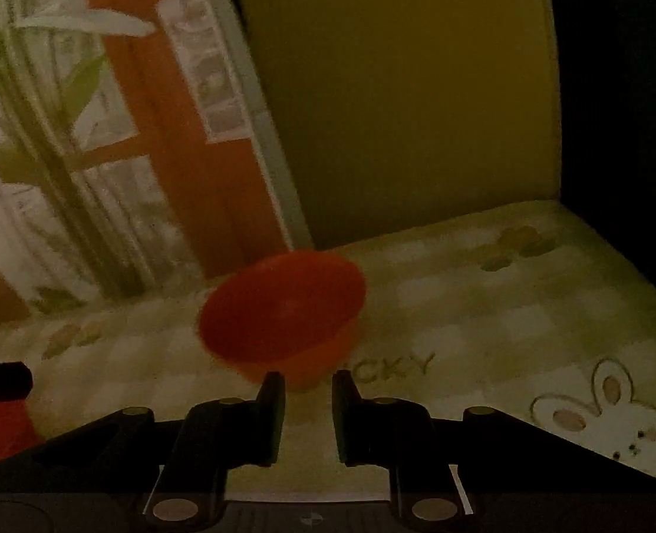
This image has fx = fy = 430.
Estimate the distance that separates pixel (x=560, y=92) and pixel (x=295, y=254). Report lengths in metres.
Roughly 0.305 metres

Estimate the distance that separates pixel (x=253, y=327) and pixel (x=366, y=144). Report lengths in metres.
Roughly 0.205 metres

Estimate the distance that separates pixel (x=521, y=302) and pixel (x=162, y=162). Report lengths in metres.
Roughly 0.345 metres

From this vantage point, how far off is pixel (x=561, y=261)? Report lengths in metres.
Roughly 0.331 metres

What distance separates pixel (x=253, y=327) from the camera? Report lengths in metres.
Roughly 0.324 metres

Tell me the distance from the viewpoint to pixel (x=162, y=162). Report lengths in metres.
Roughly 0.404 metres

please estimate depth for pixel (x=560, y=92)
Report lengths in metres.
Roughly 0.369 metres

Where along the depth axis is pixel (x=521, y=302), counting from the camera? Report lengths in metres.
Roughly 0.304 metres

